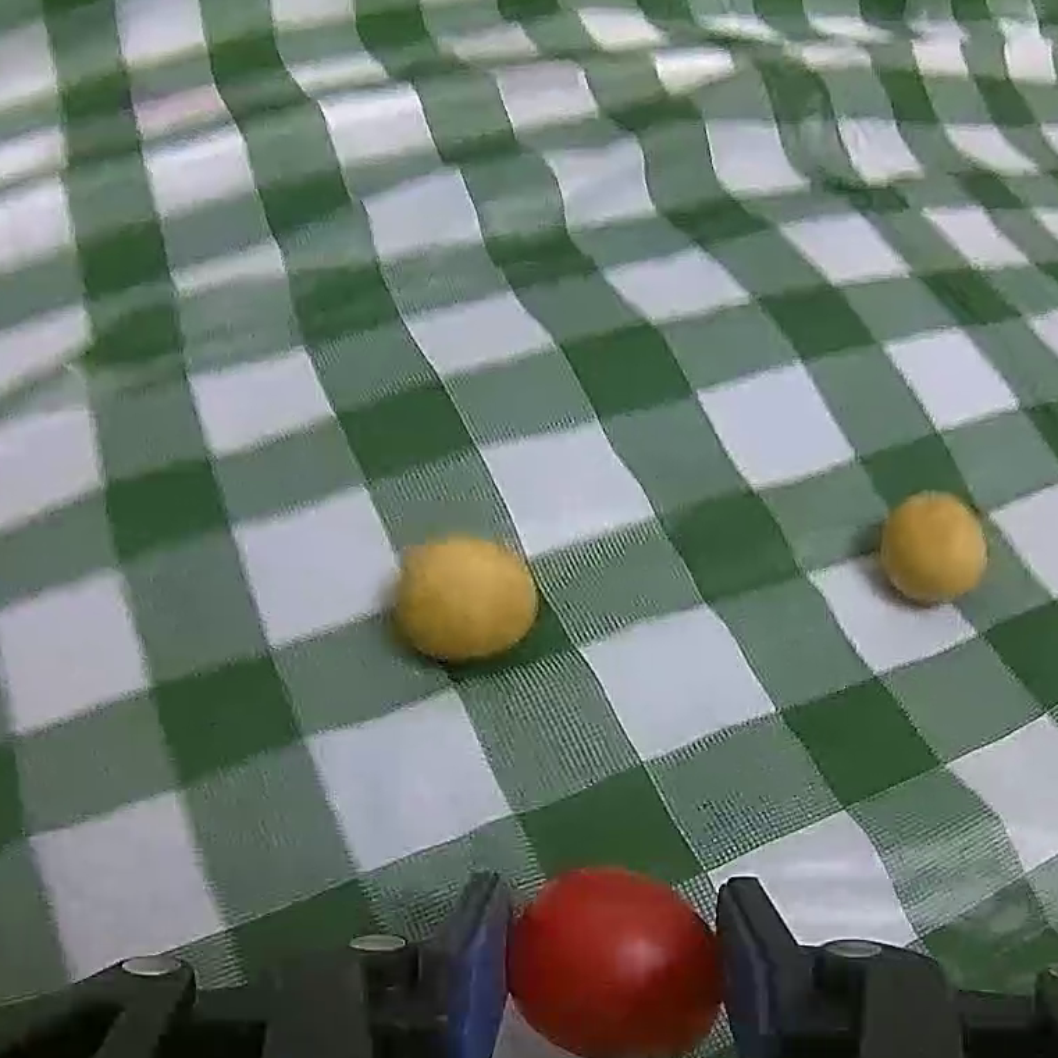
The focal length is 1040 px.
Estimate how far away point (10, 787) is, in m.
0.183
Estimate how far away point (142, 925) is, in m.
0.172
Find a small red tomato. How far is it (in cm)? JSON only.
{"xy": [613, 968], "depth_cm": 12.9}
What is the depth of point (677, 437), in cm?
25.0
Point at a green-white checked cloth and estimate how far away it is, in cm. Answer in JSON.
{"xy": [110, 182], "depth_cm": 27.9}
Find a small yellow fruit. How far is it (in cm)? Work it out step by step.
Position in the image: (929, 541)
Endpoints: (933, 492), (933, 602)
Span in pixels = 602 - 492 = 110 px
Actual span ≈ 2.6 cm
Depth = focal length × actual span / span in pixels = 1040 × 2.6 / 110 = 24.6 cm
